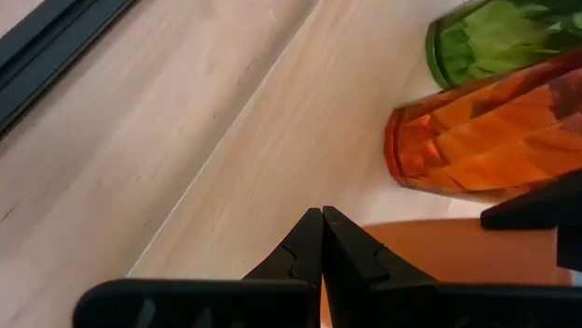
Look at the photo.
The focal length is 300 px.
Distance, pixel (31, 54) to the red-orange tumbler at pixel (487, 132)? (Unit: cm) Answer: Approximately 22.3 cm
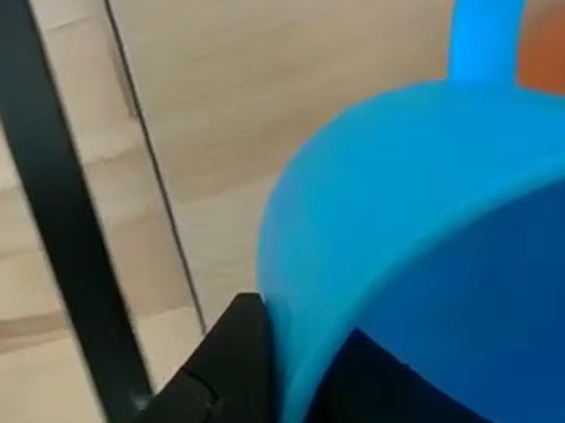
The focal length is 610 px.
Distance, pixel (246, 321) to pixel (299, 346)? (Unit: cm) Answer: Approximately 1.3 cm
